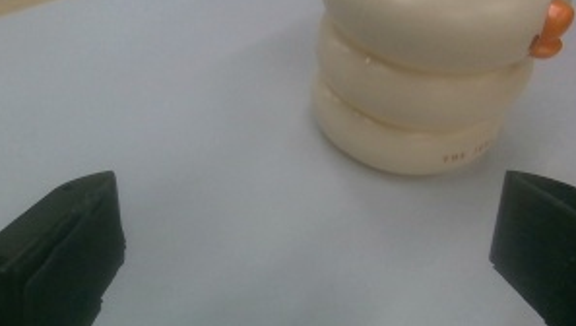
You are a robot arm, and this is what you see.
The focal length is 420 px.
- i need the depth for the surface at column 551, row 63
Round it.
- About 30 centimetres
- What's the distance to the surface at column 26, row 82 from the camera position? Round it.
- About 26 centimetres
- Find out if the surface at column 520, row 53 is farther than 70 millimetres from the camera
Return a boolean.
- True
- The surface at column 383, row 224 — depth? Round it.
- About 21 centimetres
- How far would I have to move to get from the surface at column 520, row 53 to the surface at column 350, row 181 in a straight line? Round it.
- About 9 centimetres
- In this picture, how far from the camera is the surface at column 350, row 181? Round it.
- About 22 centimetres
